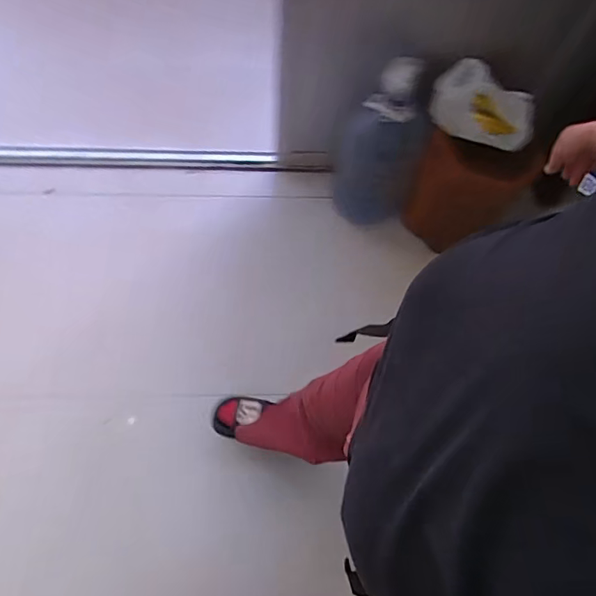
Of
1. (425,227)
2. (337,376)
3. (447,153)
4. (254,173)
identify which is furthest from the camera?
(254,173)

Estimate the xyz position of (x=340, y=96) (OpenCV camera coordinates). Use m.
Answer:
(0.126, -0.597, 1.445)

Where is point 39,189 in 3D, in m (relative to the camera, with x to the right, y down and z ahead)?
(-0.750, -0.315, 1.414)

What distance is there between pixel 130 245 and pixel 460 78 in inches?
41.19

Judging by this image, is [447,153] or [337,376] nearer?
[337,376]

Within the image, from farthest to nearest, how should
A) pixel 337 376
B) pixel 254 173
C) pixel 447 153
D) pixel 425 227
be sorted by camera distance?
pixel 254 173 > pixel 425 227 > pixel 447 153 > pixel 337 376

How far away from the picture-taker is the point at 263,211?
1.492 metres

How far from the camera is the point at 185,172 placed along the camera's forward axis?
147.3cm

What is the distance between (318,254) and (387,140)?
45.4 cm

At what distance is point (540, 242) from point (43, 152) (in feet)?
4.879

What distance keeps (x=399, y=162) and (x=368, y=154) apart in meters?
0.077

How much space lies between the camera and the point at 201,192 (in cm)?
148.1

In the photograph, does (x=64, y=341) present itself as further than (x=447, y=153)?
Yes

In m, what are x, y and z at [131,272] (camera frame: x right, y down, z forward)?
(-0.536, -0.081, 1.567)

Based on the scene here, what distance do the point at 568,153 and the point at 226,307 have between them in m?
1.180

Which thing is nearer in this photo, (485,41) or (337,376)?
(337,376)

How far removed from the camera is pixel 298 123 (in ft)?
5.175

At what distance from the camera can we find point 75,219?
4.813 ft

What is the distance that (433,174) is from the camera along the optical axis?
1163mm

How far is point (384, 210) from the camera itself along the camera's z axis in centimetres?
132.4

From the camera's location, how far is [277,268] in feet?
5.129

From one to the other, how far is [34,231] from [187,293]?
0.488 metres

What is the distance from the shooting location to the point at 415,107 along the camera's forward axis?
3.611 ft
